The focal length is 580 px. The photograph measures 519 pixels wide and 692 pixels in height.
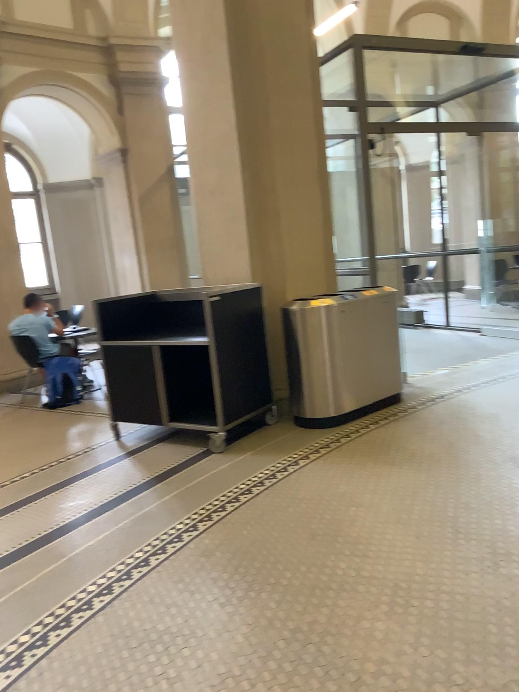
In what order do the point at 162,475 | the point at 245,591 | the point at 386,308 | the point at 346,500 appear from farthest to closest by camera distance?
1. the point at 386,308
2. the point at 162,475
3. the point at 346,500
4. the point at 245,591

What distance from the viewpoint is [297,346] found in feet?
14.8

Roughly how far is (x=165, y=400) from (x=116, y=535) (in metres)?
1.92

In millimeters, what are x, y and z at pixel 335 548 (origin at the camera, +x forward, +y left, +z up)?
(2711, -351, -964)

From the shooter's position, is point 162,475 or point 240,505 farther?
point 162,475

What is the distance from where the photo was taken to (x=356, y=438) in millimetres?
4238

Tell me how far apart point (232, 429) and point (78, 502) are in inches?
53.1

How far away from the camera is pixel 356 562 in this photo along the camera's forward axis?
2576 mm

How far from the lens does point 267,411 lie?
15.9ft

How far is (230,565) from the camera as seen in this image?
8.75 ft

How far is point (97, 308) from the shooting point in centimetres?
482

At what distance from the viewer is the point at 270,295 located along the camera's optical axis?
496 centimetres

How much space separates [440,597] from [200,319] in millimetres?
2652

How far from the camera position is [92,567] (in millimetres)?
2770

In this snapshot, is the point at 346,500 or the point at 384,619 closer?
the point at 384,619

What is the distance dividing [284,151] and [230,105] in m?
0.58

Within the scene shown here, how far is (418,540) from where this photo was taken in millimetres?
2705

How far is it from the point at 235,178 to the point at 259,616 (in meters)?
3.52

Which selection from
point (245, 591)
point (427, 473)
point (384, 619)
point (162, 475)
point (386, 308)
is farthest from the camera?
point (386, 308)

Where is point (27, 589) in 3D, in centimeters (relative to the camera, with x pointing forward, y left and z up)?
(263, 107, -112)

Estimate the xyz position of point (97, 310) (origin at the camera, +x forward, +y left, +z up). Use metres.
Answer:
(4.82, 1.37, 0.28)

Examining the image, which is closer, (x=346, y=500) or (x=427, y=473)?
(x=346, y=500)

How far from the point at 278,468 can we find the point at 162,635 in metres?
1.70
